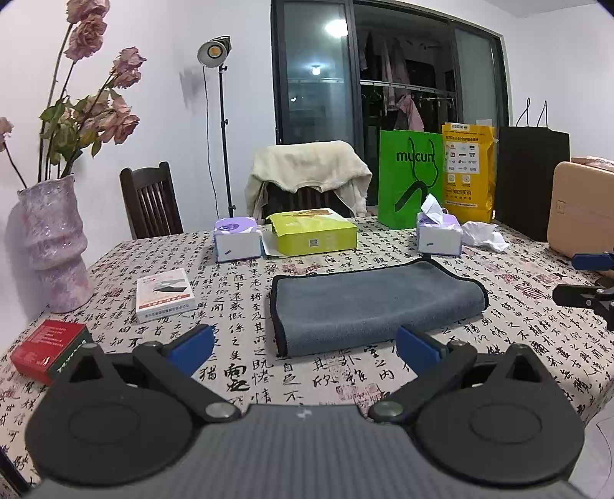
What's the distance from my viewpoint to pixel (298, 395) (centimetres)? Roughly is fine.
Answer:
26 centimetres.
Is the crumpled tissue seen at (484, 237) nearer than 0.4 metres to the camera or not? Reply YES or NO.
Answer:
NO.
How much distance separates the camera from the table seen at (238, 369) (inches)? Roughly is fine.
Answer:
12 inches.
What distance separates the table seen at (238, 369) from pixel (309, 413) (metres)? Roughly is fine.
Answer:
0.27 metres.
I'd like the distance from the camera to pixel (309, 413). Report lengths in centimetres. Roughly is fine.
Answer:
6 centimetres.
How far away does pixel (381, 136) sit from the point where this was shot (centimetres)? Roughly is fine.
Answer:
74 centimetres.
